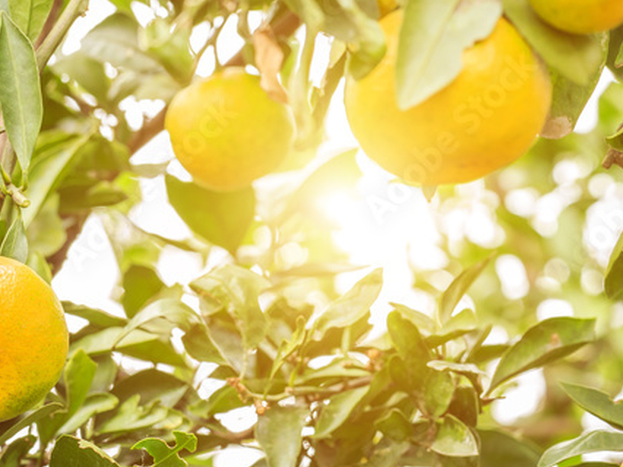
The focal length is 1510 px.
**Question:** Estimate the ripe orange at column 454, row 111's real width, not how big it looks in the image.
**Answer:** 6.7 cm

